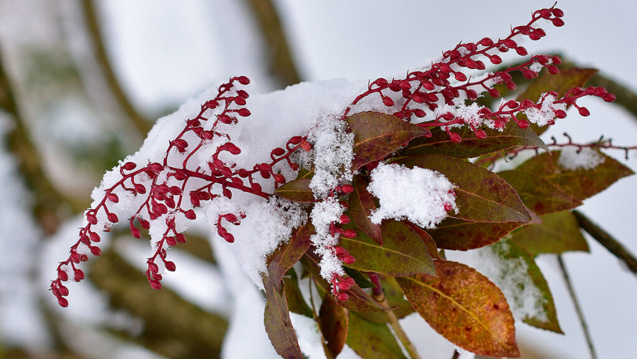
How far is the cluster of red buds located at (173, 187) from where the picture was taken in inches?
7.0

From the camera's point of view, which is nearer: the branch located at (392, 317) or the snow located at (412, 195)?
snow

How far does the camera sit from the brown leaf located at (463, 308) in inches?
7.8

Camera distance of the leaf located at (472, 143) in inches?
7.4

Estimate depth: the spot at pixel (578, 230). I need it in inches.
10.2

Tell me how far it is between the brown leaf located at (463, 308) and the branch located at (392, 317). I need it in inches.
1.2

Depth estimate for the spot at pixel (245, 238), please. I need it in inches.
7.7

